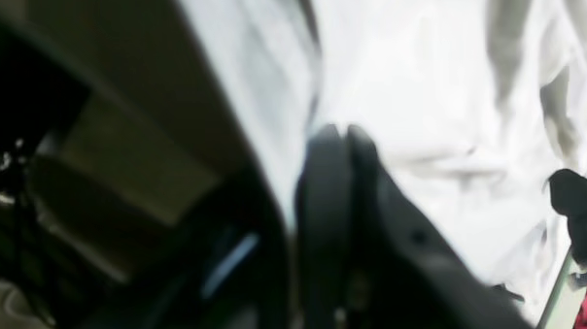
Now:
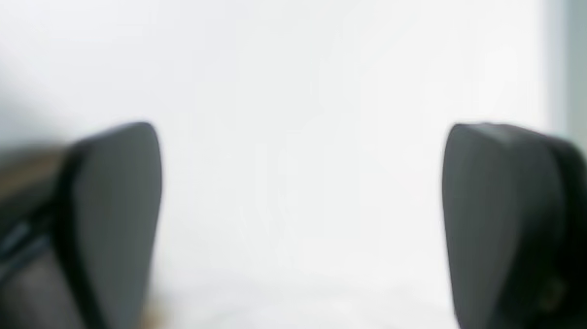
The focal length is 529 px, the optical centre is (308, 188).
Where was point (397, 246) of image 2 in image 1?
out of view
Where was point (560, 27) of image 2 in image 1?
out of view
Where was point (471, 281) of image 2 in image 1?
on the gripper
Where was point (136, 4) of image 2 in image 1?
out of view
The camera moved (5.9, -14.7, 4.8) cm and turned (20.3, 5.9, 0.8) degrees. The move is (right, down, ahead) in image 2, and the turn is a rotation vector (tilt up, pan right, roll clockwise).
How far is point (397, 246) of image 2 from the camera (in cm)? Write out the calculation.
Same point in image 1: out of view, so can't triangulate
Depth by eye ≈ 29.1 cm
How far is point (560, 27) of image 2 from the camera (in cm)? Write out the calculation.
Same point in image 1: out of view, so can't triangulate
Depth by eye ≈ 63.4 cm
